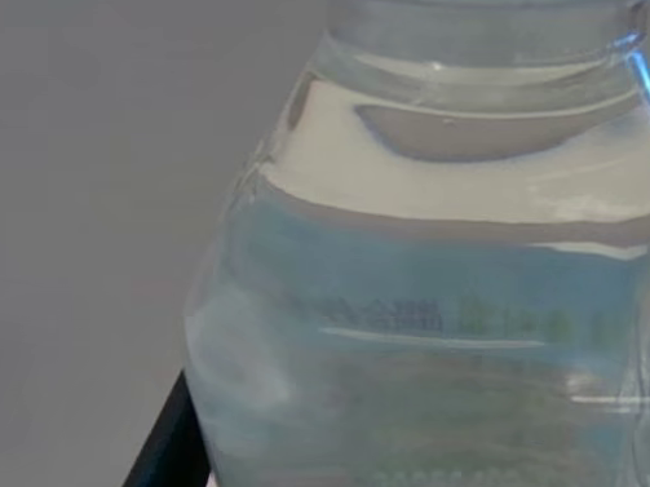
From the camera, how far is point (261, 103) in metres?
0.35

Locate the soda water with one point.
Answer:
[482,379]

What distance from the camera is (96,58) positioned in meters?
0.31

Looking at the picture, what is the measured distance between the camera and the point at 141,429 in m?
0.40

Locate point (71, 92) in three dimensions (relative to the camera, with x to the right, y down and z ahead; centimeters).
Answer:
(-8.9, -5.3, 31.2)

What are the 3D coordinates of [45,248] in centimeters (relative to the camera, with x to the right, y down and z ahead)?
(-10.7, 0.3, 33.3)

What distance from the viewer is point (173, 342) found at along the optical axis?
1.263ft

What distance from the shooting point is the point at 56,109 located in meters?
0.31

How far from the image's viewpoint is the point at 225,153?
35.5cm

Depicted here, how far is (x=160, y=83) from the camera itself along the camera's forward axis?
327mm

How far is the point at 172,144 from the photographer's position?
341mm
